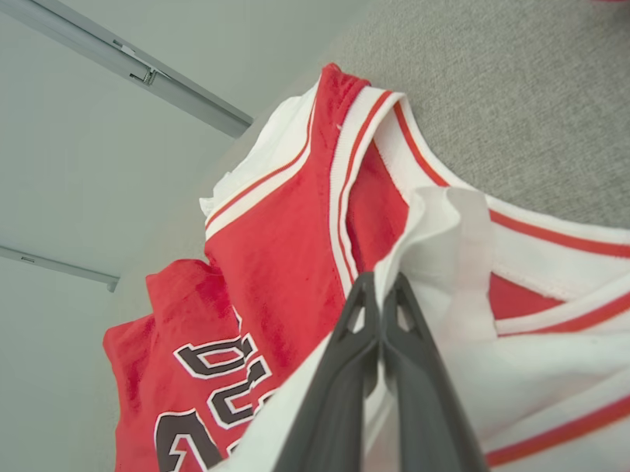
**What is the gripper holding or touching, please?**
White fabric

**At what distance from the camera does point [237, 132] appear? Report lengths in cm.**
82.0 centimeters.

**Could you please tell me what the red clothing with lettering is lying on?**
The red clothing is lying on a grey, textured surface.

**What's the camera's distance to point [331, 240]? Report lengths in cm.**
17.6 centimeters.

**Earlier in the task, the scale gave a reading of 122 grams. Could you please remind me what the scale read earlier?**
122 grams

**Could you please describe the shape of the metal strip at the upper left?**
It is long, straight and narrow.

